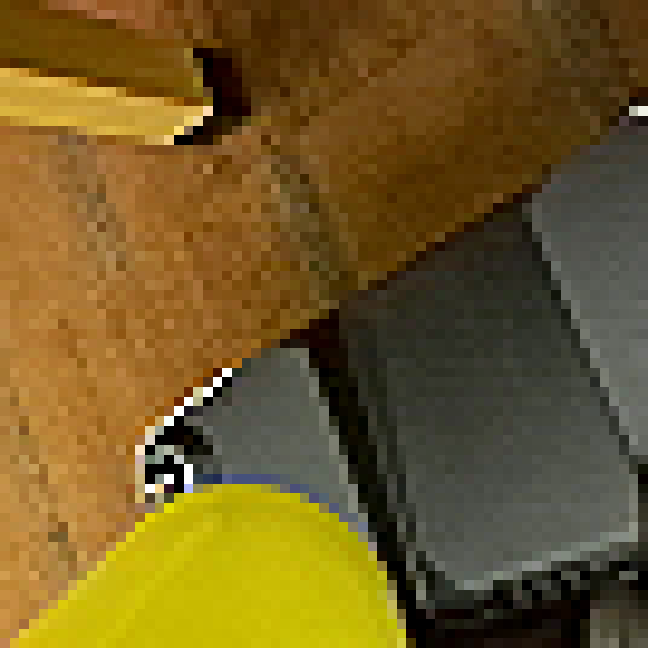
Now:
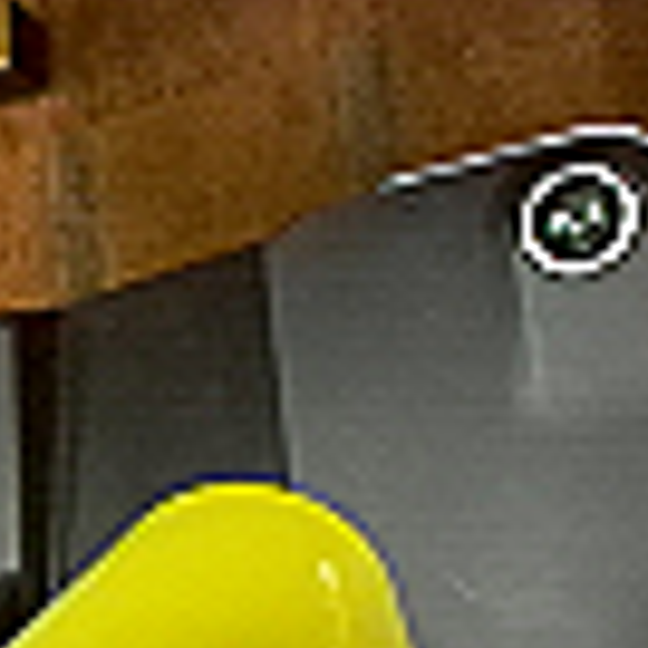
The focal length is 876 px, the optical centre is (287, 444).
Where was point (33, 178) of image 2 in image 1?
[262, 200]
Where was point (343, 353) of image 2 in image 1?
[640, 290]
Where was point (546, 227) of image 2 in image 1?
out of view
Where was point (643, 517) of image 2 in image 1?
out of view
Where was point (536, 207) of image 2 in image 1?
out of view
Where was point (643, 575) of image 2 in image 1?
out of view
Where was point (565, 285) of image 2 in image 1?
out of view
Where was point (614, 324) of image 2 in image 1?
out of view
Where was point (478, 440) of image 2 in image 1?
out of view
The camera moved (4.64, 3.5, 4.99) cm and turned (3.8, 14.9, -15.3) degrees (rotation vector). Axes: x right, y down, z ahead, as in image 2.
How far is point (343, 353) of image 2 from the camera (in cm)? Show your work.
Match in image 1: (640, 290)
Lens distortion: small
Corrected for the turn = (640, 290) rotated by (-3.8, -14.9, 15.3) degrees = (414, 419)
Parallax in x = 414 - 343 = 71 px
Pixels from centre = 414 - 287 = 127 px
Depth = (focal length * move right - pixels from centre * move ahead) / parallax = (876 * 4.64 - 127 * 4.99) / 71 = (4064.64 - 633.73) / 71 = 3430.91 / 71 = 48.3 cm
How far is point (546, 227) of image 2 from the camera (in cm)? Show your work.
Match in image 1: out of view, so can't triangulate
Estimated depth ≈ 43.1 cm
